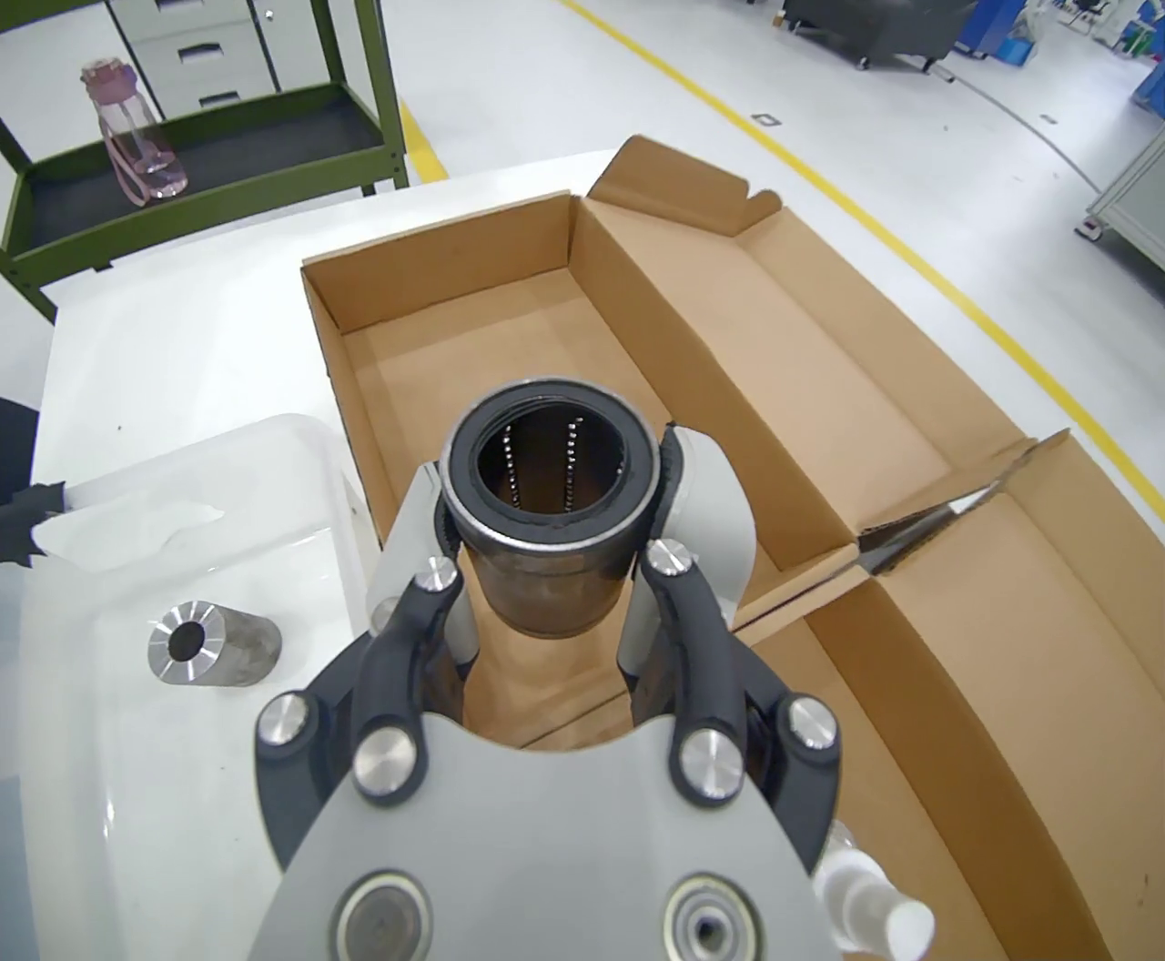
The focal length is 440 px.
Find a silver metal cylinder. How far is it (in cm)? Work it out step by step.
Pixel: (215, 644)
Edge pixels: (212, 686), (216, 604)
Size in the image = √((216 - 212)² + (686 - 604)²) = 82 px
Actual size ≈ 3.8 cm
Depth = focal length × actual size / size in the image = 440 × 3.8 / 82 = 20.4 cm
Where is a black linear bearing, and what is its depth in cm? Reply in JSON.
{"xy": [551, 538], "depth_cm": 9.6}
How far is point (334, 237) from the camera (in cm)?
40.2
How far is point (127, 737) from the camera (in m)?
0.21
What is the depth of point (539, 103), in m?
1.80
